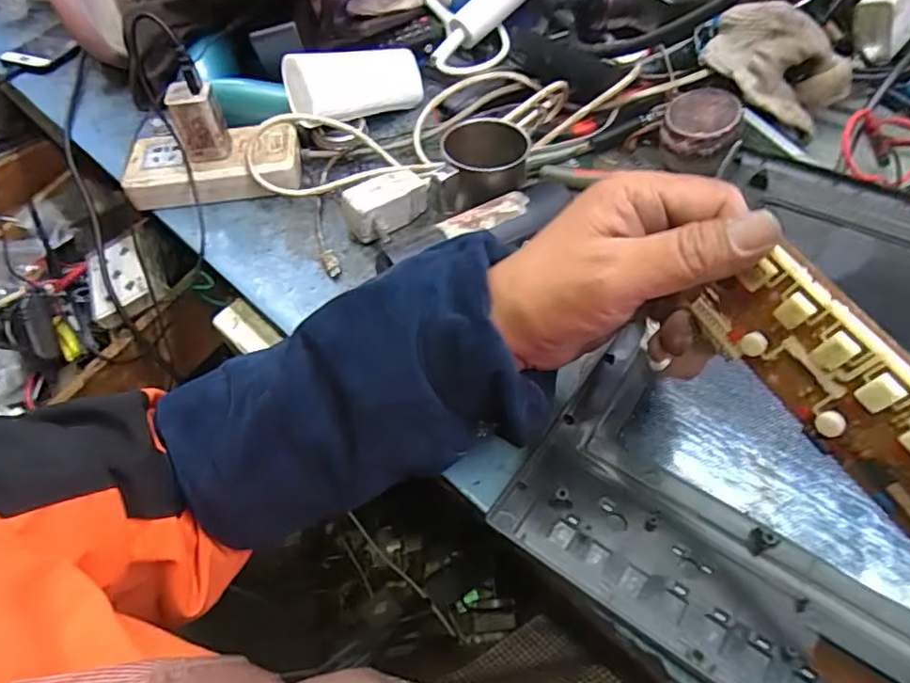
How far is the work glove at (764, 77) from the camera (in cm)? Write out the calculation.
Endpoints: (726, 11), (832, 106)
Real span ≈ 12.0 cm
Apparent span = √((832 - 726)² + (106 - 11)²) = 142 px
Focal length ≈ 580 px
Depth = focal length · real span / apparent span = 580 · 12.0 / 142 = 49.0 cm
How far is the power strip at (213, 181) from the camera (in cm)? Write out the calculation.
Endpoints: (123, 170), (302, 169)
Real span ≈ 16.1 cm
Apparent span = √((302 - 123)² + (170 - 169)²) = 179 px
Depth = focal length · real span / apparent span = 580 · 16.1 / 179 = 52.2 cm
